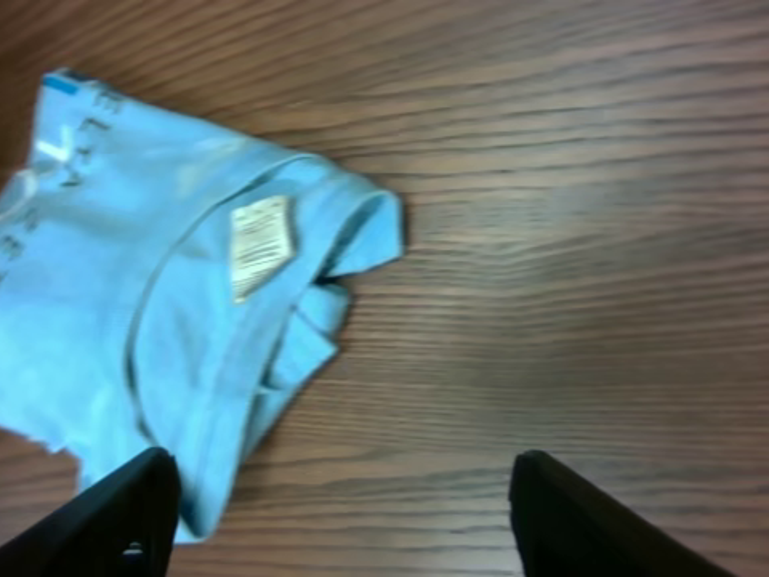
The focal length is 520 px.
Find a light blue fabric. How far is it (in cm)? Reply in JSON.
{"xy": [79, 337], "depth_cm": 23.6}
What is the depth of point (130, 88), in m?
0.280
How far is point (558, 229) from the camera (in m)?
0.207
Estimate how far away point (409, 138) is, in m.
0.226
